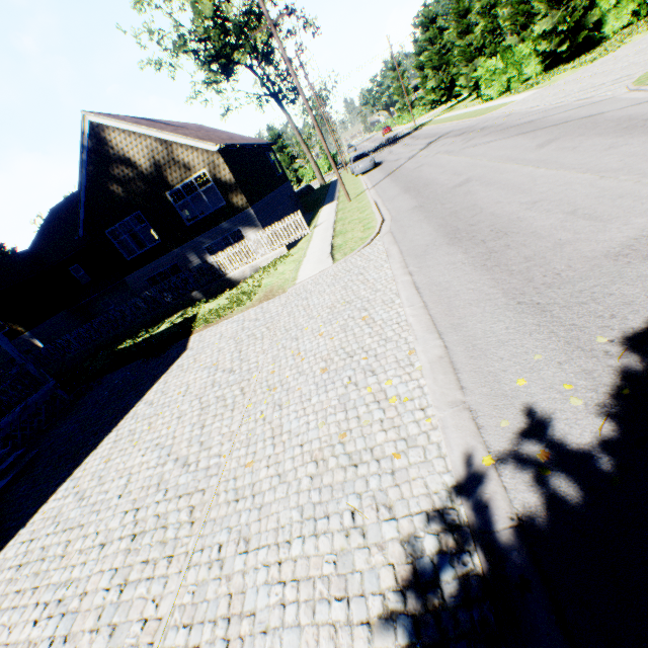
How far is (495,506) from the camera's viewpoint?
2.74 meters

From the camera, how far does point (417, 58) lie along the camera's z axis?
59000mm

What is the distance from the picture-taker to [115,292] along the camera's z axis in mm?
27906

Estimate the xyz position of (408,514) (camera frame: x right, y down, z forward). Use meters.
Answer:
(0.78, 1.77, 3.00)

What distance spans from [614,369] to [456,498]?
207 centimetres

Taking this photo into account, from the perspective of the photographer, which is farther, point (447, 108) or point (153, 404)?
point (447, 108)

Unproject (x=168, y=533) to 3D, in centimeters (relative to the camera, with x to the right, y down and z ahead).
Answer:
(-206, 277, 429)

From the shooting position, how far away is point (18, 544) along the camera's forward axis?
577cm

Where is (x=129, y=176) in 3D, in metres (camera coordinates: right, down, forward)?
(-11.14, -8.42, 18.52)

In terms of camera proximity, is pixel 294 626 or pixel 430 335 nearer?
pixel 294 626

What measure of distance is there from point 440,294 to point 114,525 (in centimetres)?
653

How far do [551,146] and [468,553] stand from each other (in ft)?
39.9

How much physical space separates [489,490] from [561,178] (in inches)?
318

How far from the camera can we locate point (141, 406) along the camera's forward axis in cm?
840

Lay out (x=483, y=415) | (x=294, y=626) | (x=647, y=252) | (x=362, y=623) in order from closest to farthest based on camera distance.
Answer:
(x=362, y=623) → (x=294, y=626) → (x=483, y=415) → (x=647, y=252)

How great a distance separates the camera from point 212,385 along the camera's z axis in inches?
293

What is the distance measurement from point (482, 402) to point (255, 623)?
3051mm

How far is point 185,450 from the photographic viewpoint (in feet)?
18.8

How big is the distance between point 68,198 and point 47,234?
3.67 m

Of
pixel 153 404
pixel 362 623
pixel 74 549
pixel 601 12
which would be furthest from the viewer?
pixel 601 12

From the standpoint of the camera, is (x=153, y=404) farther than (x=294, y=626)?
Yes

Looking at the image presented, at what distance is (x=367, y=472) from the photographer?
3.56 m

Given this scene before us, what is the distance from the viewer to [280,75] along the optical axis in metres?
38.0
